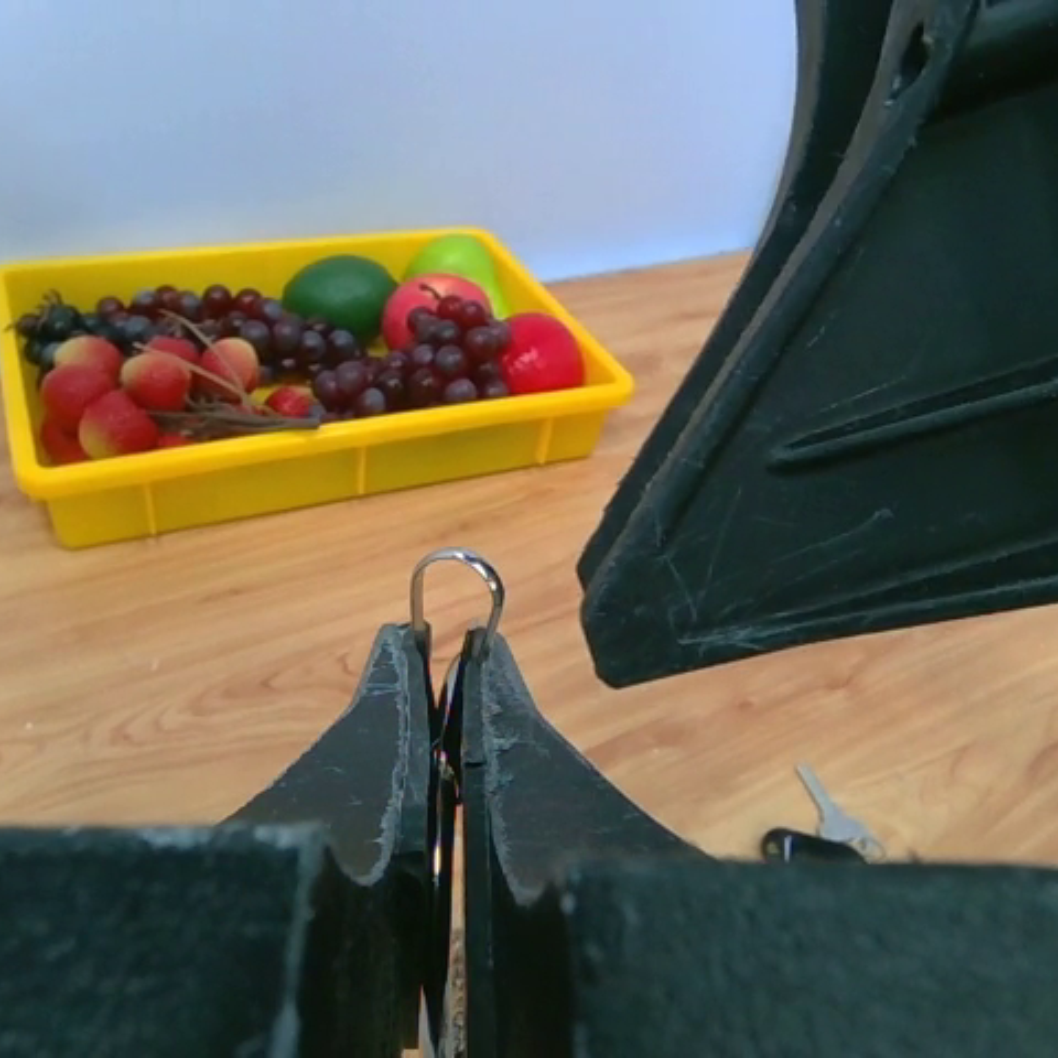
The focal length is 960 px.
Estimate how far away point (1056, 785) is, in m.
0.482
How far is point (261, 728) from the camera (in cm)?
45.6
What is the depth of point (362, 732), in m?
0.100
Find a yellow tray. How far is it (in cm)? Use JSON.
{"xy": [146, 494], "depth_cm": 51.4}
